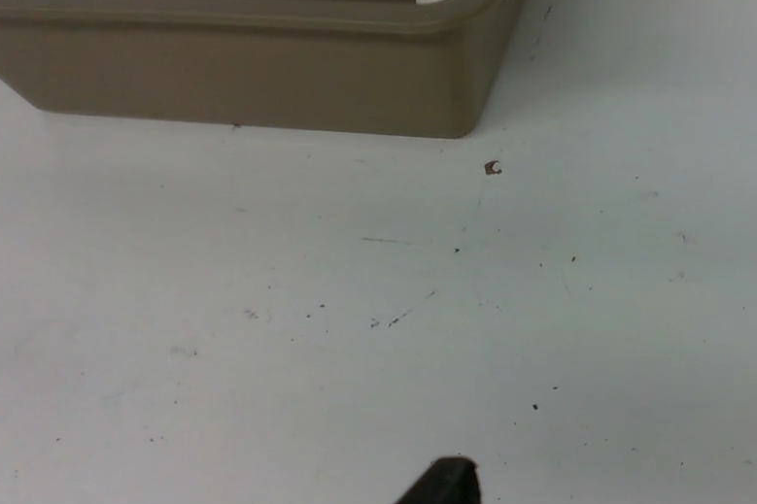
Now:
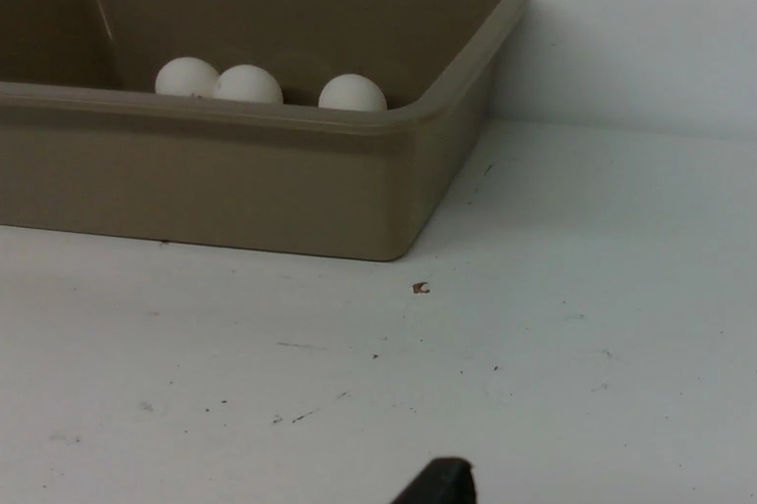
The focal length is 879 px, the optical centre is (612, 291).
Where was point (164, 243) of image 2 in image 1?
[237, 127]
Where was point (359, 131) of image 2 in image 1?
[414, 30]
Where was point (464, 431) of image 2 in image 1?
[548, 333]
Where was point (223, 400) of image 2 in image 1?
[320, 305]
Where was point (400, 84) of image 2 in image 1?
out of view
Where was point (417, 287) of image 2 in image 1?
[489, 167]
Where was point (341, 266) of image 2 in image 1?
[411, 145]
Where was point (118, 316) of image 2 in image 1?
[208, 215]
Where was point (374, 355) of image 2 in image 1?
[455, 249]
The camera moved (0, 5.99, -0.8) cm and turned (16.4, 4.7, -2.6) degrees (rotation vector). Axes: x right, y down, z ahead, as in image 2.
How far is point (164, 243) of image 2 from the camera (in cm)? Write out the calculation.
Same point in image 1: (237, 127)
Lens distortion: small
With the camera's turn undone = (237, 127) rotated by (-16.4, -4.7, 2.6) degrees = (157, 360)
Disparity in y = 360 - 243 = 117 px
Pixels from centre = 360 - 291 = 69 px
Depth = (focal length * move down - pixels from centre * move ahead) / disparity = (879 * 5.99 - 69 * (-0.8)) / 117 = (5265.21 - (-55.2)) / 117 = 5320.41 / 117 = 45.5 cm
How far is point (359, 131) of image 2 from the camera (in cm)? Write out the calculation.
Same point in image 1: (414, 30)
Lens distortion: small
With the camera's turn undone = (414, 30) rotated by (-16.4, -4.7, 2.6) degrees = (353, 276)
Disparity in y = 276 - 131 = 145 px
Pixels from centre = 276 - 291 = -15 px
Depth = (focal length * move down - pixels from centre * move ahead) / disparity = (879 * 5.99 - (-15) * (-0.8)) / 145 = (5265.21 - 12) / 145 = 5253.21 / 145 = 36.2 cm
